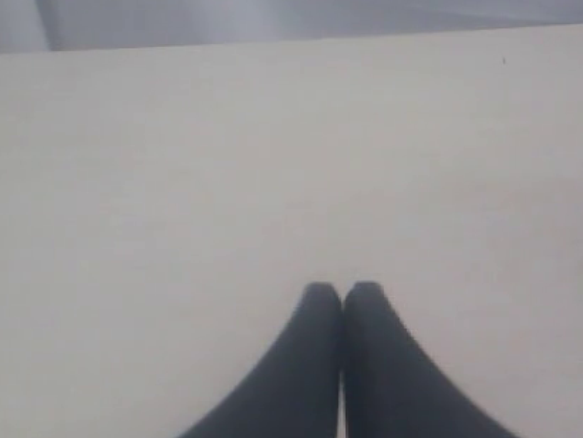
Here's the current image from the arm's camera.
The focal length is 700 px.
(1) Who's farther from the camera here, pixel <95, 168> or pixel <578, 319>?
Solution: Pixel <95, 168>
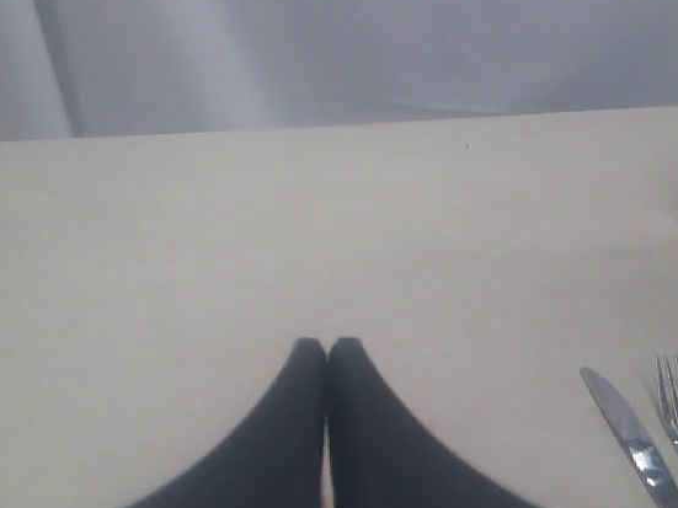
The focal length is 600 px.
(2) Who's farther from the camera here, pixel <339, 208> or the knife at pixel <635, 450>?
Solution: Pixel <339, 208>
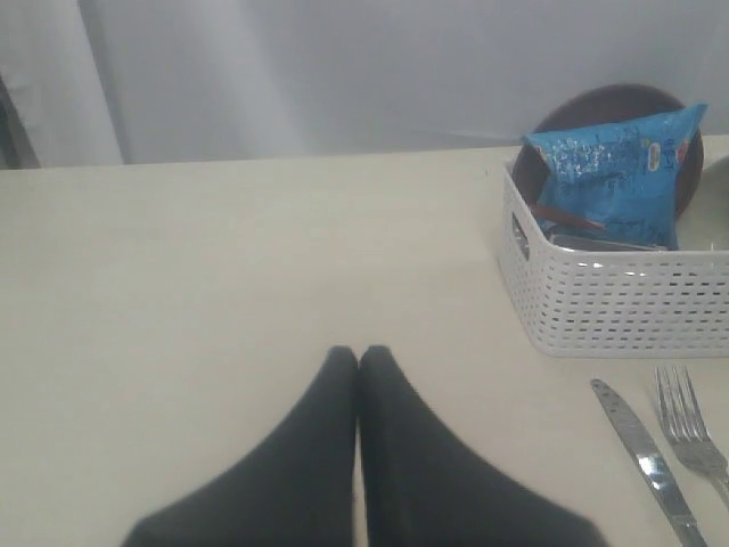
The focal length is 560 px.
(3) Who's farther from the camera here, pixel <175, 351> or pixel <457, 90>?
Solution: Pixel <457, 90>
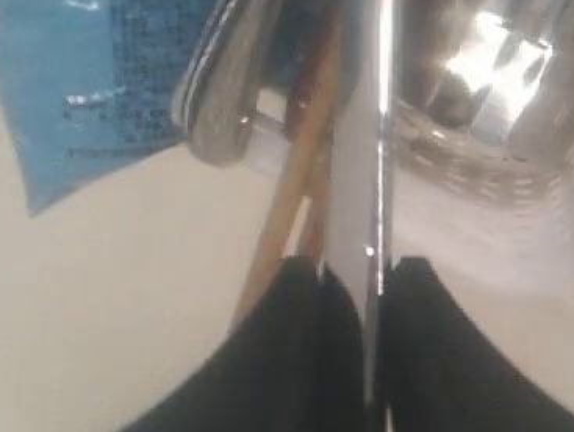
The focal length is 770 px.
(4) Who's farther from the camera here, pixel <419, 285> or pixel <172, 86>?
Solution: Pixel <172, 86>
